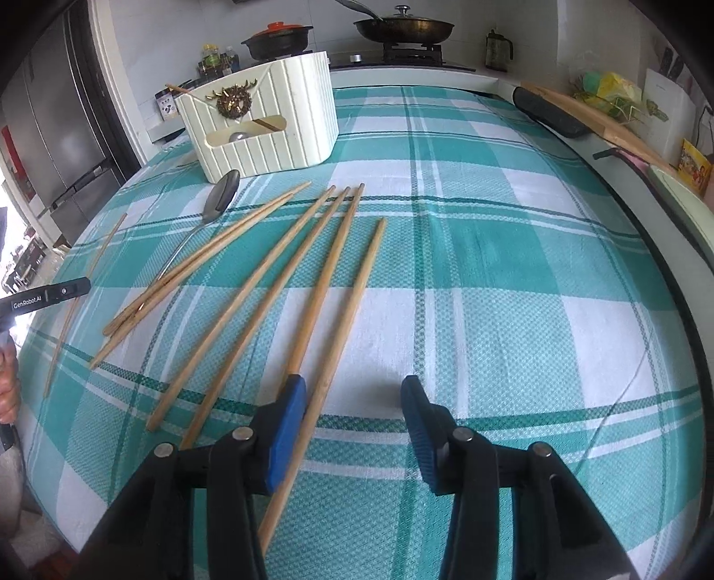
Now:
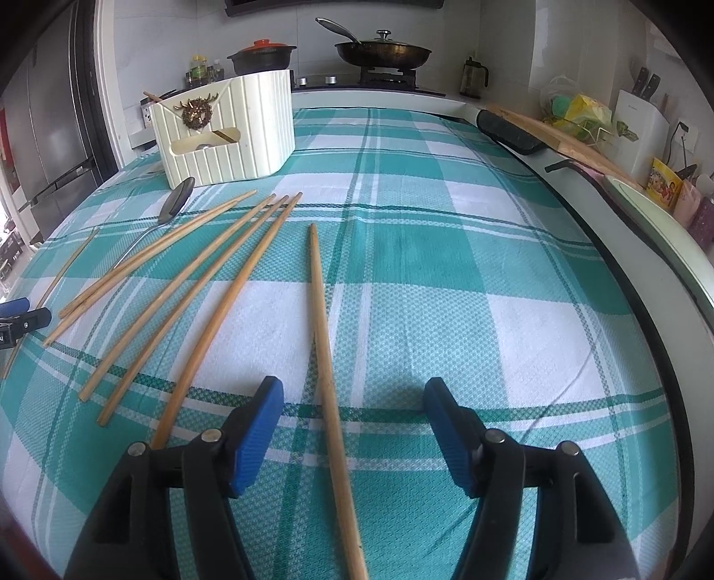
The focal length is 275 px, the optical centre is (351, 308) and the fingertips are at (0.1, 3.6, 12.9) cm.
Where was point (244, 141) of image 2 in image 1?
[291, 129]
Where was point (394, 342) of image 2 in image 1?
[490, 350]
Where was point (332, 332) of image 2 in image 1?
[431, 342]
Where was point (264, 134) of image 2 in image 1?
[312, 120]
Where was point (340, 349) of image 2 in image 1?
[441, 360]
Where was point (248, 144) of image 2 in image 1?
[295, 132]
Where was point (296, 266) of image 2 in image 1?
[379, 270]
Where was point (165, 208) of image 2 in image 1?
[209, 204]
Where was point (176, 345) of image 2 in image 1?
[259, 365]
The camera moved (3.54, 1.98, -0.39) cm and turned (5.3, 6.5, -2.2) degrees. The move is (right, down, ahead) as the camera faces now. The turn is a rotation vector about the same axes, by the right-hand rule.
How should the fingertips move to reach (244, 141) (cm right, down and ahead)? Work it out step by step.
In image 1: (291, 129)
Lens distortion: too large to triangulate
Depth ~ 23.8 cm
Right of the camera ~ -11.5 cm
Down from the camera ~ -17.9 cm
From the fingertips = (right, down, depth) - fingertips = (-11.5, -17.9, 23.8) - (0.1, 3.6, 12.9) = (-11.6, -21.5, 10.9) cm
Between the fingers? no
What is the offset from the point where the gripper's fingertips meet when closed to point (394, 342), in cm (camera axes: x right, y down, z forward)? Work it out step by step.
In image 1: (490, 350)
Lens distortion: too large to triangulate
Depth ~ 14.0 cm
Right of the camera = (x - centre x) * depth / focal length = (394 - 351) * 14.0 / 275 = 2.2 cm
Down from the camera = (y - centre y) * depth / focal length = (342 - 308) * 14.0 / 275 = 1.7 cm
From the fingertips = (right, down, depth) - fingertips = (2.2, 1.7, 14.0) - (0.1, 3.6, 12.9) = (2.1, -1.9, 1.1) cm
Between the fingers? no
